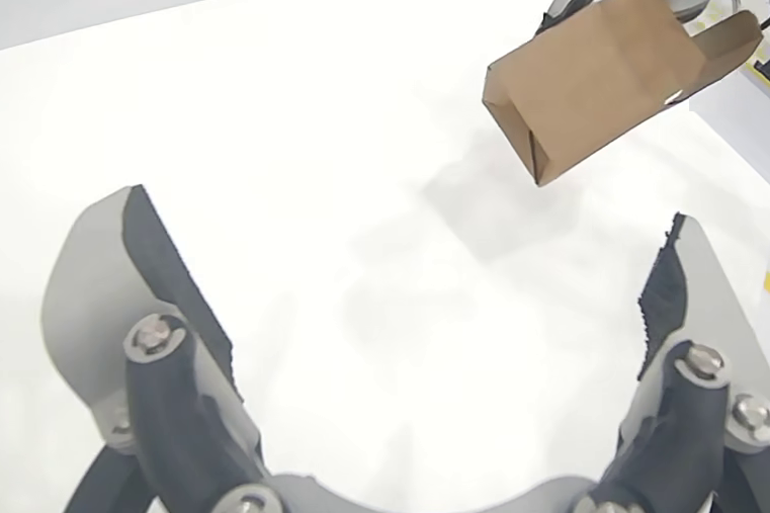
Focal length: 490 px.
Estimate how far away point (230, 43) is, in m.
0.402
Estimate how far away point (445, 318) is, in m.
0.356
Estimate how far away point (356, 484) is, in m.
0.272
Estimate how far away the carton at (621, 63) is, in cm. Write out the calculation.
Actual span ≈ 8.0 cm
Endpoints: (586, 5), (653, 116)
Span in pixels = sqrt((653 - 586)^2 + (116 - 5)^2) = 130 px
Depth = focal length * actual span / span in pixels = 490 * 8.0 / 130 = 30.2 cm
